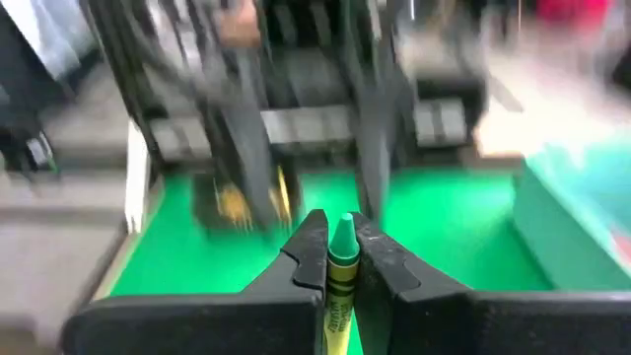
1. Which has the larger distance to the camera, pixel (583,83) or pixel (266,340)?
Pixel (583,83)
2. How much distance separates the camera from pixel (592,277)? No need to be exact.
33 centimeters
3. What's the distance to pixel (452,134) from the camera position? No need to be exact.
19 centimeters
